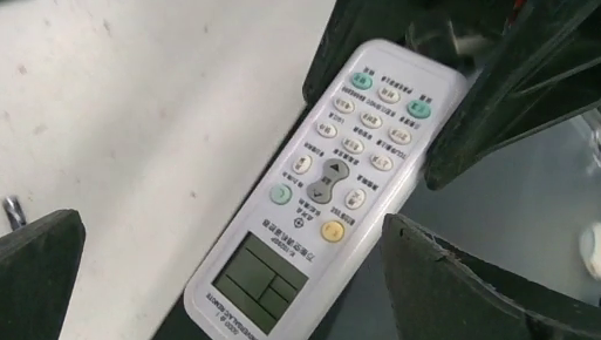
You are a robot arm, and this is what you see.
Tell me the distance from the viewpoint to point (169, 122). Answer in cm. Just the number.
40.3

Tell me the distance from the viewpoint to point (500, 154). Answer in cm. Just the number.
67.6

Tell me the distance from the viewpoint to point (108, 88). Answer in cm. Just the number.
37.8

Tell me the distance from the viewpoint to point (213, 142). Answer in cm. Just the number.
42.4

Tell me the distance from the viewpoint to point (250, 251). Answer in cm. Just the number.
19.0

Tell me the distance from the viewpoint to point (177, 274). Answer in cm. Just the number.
37.9

